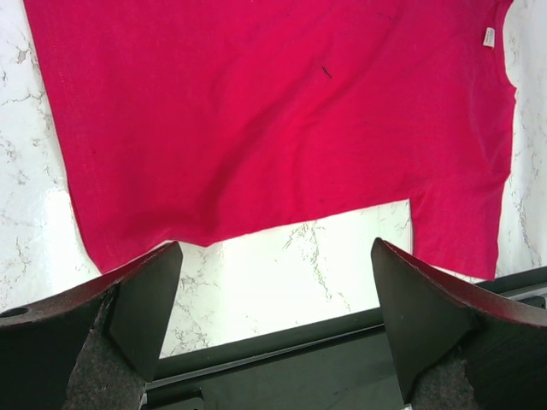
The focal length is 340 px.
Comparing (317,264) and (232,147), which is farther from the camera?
(317,264)

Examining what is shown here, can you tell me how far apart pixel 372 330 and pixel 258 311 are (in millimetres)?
167

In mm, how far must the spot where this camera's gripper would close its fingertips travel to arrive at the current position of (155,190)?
202

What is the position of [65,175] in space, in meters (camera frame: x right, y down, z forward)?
(-0.183, -0.027, 0.285)

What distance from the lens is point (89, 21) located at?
0.29 m

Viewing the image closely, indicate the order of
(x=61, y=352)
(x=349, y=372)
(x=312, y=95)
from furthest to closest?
(x=349, y=372), (x=312, y=95), (x=61, y=352)

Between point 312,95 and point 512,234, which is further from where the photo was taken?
point 512,234

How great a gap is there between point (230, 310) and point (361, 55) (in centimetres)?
34.0

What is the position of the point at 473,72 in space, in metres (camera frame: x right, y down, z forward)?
(0.295, -0.203, 0.499)

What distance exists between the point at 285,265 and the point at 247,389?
139 millimetres

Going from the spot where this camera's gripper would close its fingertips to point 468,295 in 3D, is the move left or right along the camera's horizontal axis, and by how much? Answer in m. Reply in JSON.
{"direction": "right", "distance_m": 0.050}

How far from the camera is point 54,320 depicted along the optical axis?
0.07m

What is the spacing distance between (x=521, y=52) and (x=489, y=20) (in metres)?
0.10

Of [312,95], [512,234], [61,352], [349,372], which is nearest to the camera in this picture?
[61,352]

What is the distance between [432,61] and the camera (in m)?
0.46

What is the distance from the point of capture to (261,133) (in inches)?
14.06

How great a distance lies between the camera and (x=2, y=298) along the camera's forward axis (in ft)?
0.88

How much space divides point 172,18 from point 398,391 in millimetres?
525

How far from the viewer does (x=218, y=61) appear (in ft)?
1.10

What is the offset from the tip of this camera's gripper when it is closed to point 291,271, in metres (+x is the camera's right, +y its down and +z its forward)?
(0.016, 0.055, 0.232)

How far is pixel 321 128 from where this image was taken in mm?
390

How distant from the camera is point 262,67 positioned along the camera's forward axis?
357 millimetres

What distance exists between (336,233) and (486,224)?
287mm

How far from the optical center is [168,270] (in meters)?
0.13

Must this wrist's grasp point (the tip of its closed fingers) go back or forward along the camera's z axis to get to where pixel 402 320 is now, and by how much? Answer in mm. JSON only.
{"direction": "back", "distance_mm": 37}

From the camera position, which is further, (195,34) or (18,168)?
(195,34)

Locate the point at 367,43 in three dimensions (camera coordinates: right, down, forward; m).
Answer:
(0.112, -0.204, 0.416)
